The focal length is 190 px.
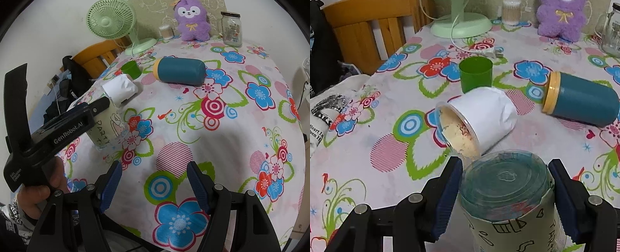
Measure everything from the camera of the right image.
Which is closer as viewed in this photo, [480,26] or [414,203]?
[414,203]

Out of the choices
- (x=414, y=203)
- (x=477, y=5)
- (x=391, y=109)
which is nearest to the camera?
(x=414, y=203)

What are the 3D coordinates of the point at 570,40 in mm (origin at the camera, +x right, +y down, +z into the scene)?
(272, -226, 421)

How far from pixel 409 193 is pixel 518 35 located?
1.449ft

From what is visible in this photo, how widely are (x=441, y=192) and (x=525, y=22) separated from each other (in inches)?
23.10

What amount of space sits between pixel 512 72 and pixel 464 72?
0.360 feet

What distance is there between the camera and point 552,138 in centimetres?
23.5

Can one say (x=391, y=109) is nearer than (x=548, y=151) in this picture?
No

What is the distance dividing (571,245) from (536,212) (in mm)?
118

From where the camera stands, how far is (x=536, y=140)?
0.237 m

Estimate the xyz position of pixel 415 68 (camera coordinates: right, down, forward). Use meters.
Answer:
(-0.105, -0.114, 0.375)

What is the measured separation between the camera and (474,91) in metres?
0.216

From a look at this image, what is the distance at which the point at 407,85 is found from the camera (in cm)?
33.6

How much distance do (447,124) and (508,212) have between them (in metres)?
0.162

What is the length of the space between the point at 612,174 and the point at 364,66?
38.10 inches

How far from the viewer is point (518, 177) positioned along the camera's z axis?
106 millimetres

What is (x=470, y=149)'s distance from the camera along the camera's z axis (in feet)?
0.766

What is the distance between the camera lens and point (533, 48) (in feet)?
1.306

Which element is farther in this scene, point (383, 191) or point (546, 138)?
point (546, 138)

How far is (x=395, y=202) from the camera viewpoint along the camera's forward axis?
20.0 centimetres

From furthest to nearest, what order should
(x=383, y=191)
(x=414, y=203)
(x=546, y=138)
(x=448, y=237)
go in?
(x=546, y=138), (x=383, y=191), (x=448, y=237), (x=414, y=203)

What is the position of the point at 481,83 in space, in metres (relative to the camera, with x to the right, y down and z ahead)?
(0.023, -0.063, 0.284)

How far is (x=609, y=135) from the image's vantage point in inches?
8.86
